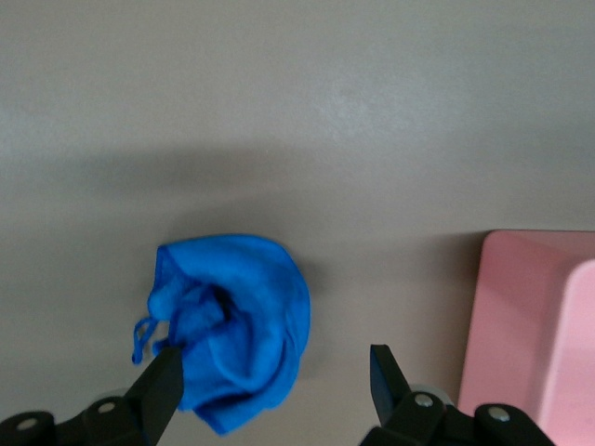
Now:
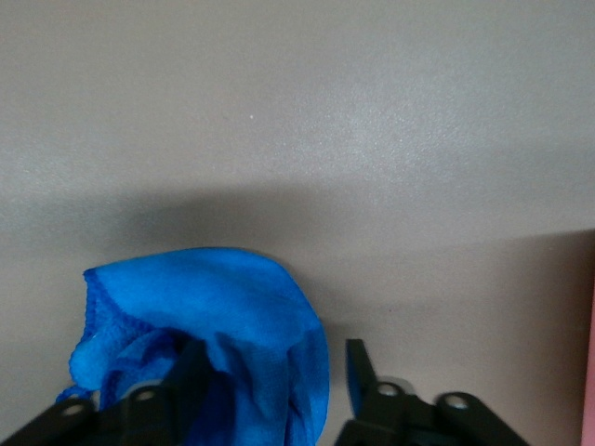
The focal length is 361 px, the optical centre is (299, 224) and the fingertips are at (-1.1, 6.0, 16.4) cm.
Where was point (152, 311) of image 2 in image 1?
[203, 274]
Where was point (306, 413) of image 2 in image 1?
[294, 336]
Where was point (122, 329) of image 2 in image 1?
[182, 283]
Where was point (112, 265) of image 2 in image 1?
[177, 243]
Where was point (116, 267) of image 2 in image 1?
[180, 245]
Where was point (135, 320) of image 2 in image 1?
[191, 278]
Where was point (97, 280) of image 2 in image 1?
[168, 253]
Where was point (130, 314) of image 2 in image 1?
[189, 275]
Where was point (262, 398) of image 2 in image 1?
[271, 325]
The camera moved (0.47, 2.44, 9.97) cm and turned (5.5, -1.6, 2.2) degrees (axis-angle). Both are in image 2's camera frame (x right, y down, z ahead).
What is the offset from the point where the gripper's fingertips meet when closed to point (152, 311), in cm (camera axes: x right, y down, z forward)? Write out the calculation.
Match in image 1: (203, 274)
Lens distortion: small
Without the rotation = (203, 274) rotated by (-5.5, 1.6, -2.2) degrees = (215, 313)
Shift in x = 215 - 152 = 63 px
Pixels from centre = 215 - 299 = -84 px
Depth = (focal length · move right - pixels from centre · move ahead) / shift = (361 · 0.47 - (-84) · 9.97) / 63 = (169.67 - (-837.48)) / 63 = 1007.15 / 63 = 16.0 cm
Right of the camera = (x - centre x) · depth / focal length = (152 - 299) · 16.0 / 361 = -6.5 cm
Down from the camera = (y - centre y) · depth / focal length = (311 - 224) · 16.0 / 361 = 3.9 cm
From the fingertips = (right, down, depth) - fingertips = (-6.5, 3.9, 16.0) - (-1.1, 6.0, 16.4) = (-5.4, -2.1, -0.4) cm
Between the fingers? no
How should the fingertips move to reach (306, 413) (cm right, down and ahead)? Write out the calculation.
Match in image 1: (294, 336)
Lens distortion: small
Without the rotation = (294, 336) rotated by (-5.5, 1.6, -2.2) degrees = (309, 375)
Shift in y = 375 - 413 = -38 px
Pixels from centre = 375 - 224 = 151 px
Depth = (focal length · move down - pixels from centre · move ahead) / shift = (361 · 2.44 - 151 · 9.97) / (-38) = (880.84 - 1505.47) / (-38) = -624.63 / (-38) = 16.4 cm
Right of the camera = (x - centre x) · depth / focal length = (306 - 299) · 16.4 / 361 = 0.3 cm
Down from the camera = (y - centre y) · depth / focal length = (413 - 224) · 16.4 / 361 = 8.6 cm
From the fingertips = (right, down, depth) - fingertips = (0.3, 8.6, 16.4) - (-1.1, 6.0, 16.4) = (1.4, 2.6, 0.0) cm
Between the fingers? no
